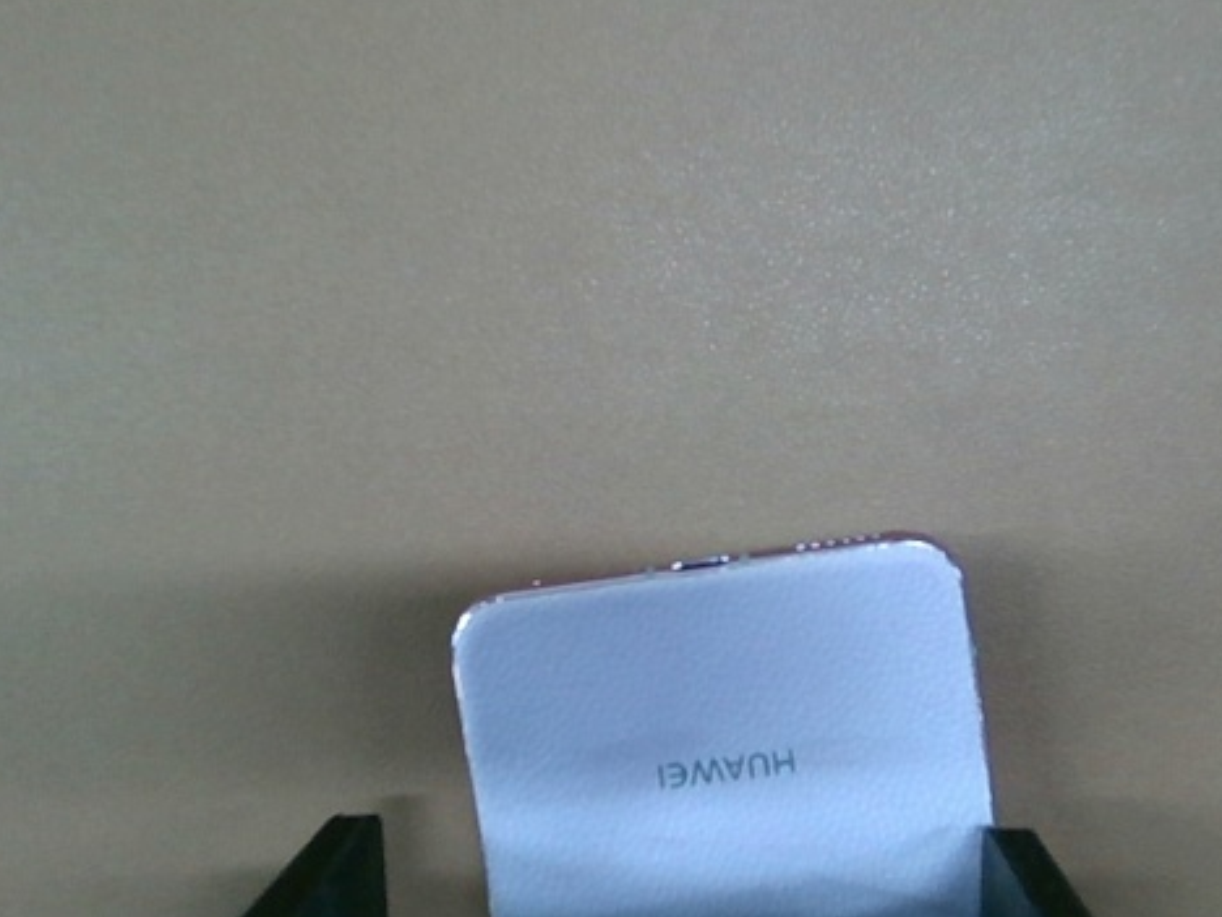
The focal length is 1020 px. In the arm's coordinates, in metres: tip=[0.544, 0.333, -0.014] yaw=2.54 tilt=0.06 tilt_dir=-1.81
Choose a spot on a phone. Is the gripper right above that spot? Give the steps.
Phone: pixel (724, 748)
Spot straight below the gripper: (683, 841)
Gap right in the image ≈ 0.008 m
Gap up in the image ≈ 0.022 m
Image right, in the arm's axes = (cos(yaw), sin(yaw)) = (cos(2.54), sin(2.54)) = (-0.824, 0.566)
Image up, in the arm's axes = (-sin(yaw), cos(yaw)) = (-0.566, -0.824)
Move = gap right × image right + gap up × image up = 0.008 × (-0.824, 0.566) + 0.022 × (-0.566, -0.824) = (-0.019, -0.014) m
Target = tip + move = (0.544, 0.333) + (-0.019, -0.014) = (0.525, 0.319) m
Length of the move = √((-0.019)² + (-0.014)²) = 0.024 m
Lined up (within 0.02 m)? 0.024 ≥ 0.02, so no
